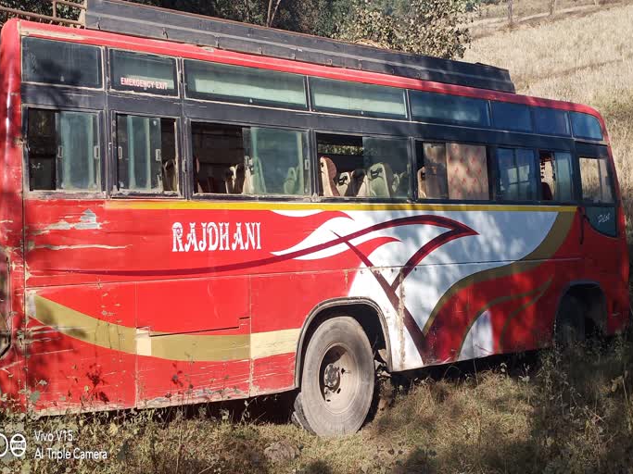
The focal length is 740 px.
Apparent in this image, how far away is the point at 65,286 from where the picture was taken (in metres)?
5.88

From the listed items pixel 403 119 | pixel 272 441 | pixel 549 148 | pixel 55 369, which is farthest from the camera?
pixel 549 148

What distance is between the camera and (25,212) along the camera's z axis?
5758mm

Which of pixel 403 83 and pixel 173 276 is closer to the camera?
pixel 173 276

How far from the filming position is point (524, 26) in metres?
64.5

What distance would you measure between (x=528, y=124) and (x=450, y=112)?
5.44ft

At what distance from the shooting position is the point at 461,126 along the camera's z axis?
30.8 feet

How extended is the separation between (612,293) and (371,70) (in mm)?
5392

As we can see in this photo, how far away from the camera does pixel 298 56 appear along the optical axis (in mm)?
8211

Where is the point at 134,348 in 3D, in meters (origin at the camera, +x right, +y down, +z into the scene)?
(-1.52, 0.94, 6.22)

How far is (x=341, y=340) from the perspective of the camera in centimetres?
802

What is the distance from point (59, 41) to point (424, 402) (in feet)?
18.1

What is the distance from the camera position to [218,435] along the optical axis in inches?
262

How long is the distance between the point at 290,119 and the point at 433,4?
1484 cm

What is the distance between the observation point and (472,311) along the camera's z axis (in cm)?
932

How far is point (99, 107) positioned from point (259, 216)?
1822 mm

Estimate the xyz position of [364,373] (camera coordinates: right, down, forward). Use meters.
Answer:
(0.54, 1.52, 8.23)

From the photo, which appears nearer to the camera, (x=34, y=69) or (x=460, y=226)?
(x=34, y=69)

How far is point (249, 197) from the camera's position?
7.17 metres

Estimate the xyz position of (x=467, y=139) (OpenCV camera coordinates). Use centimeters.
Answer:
(193, -125, 945)

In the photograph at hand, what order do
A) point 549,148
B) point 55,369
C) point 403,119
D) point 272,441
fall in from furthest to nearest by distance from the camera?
1. point 549,148
2. point 403,119
3. point 272,441
4. point 55,369

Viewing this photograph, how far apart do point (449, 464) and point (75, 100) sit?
4487mm
